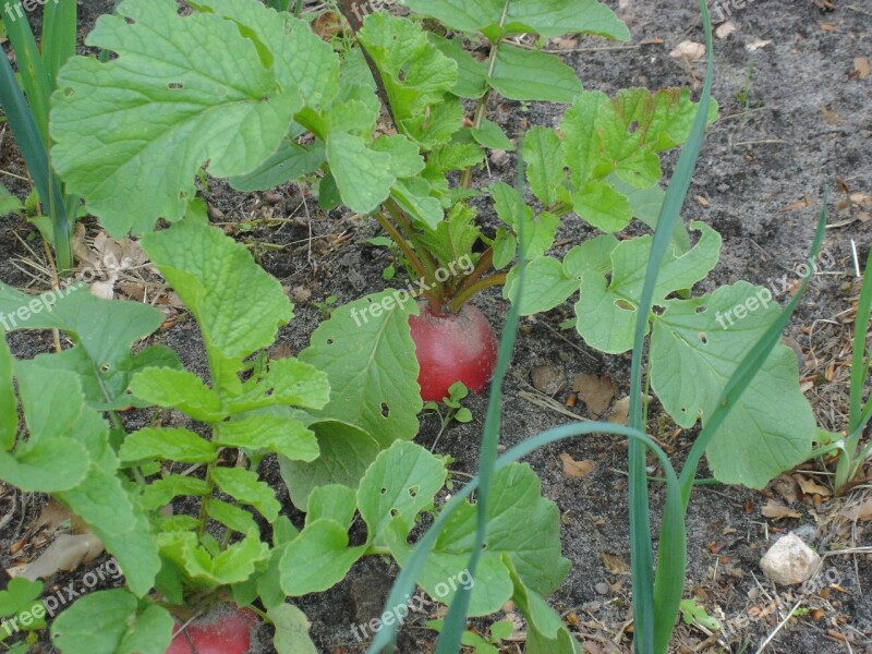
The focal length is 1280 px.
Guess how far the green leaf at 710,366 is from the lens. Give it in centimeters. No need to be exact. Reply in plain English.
Measured from the camera, the green leaf at 710,366 is 52cm away.
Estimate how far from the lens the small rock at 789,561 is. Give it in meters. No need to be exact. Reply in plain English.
The distance between the lens and the small rock at 789,561 is 0.53m.
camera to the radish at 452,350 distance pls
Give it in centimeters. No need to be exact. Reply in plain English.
The radish at 452,350 has a depth from the camera of 58cm.
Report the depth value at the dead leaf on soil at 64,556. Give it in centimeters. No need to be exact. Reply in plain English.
The dead leaf on soil at 64,556 appears at a camera distance of 52cm.
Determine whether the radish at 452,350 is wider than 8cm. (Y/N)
N.
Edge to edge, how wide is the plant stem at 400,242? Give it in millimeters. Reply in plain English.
The plant stem at 400,242 measures 4mm across.
